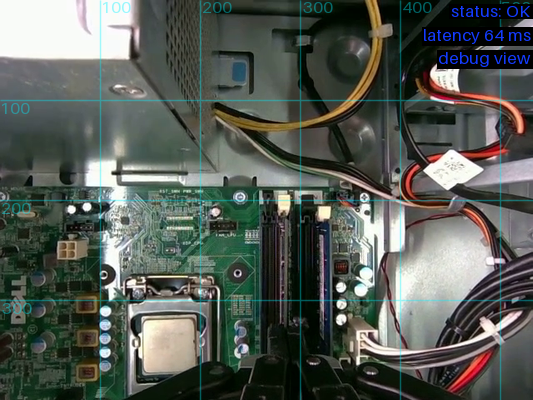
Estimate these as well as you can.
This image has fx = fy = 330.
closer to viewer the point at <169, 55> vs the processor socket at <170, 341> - The point at <169, 55>
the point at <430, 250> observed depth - 213 millimetres
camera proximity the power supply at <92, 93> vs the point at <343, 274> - The power supply at <92, 93>
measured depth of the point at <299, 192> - 193 millimetres
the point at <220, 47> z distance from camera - 202 millimetres
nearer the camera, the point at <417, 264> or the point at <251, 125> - The point at <251, 125>
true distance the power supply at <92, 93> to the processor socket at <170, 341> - 154 millimetres
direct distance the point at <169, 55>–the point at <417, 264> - 198 millimetres
